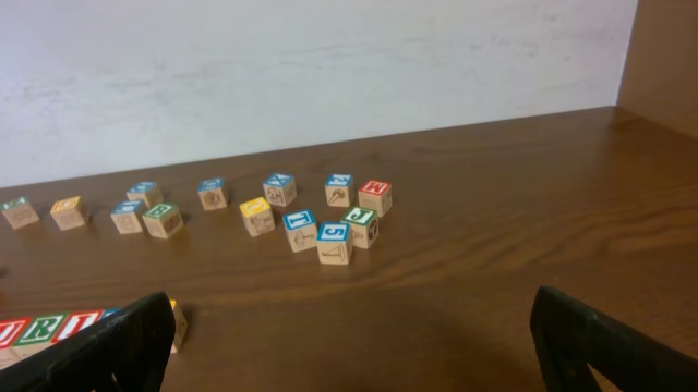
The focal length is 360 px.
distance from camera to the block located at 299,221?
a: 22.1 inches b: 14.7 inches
b: 14.7 inches
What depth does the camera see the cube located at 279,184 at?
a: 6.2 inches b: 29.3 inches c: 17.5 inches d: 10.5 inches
c: 17.5 inches
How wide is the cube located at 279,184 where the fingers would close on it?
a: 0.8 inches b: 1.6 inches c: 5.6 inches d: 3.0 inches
b: 1.6 inches
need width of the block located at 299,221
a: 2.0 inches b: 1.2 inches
b: 1.2 inches
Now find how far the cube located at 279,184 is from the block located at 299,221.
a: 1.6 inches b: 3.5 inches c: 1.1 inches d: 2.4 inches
b: 3.5 inches
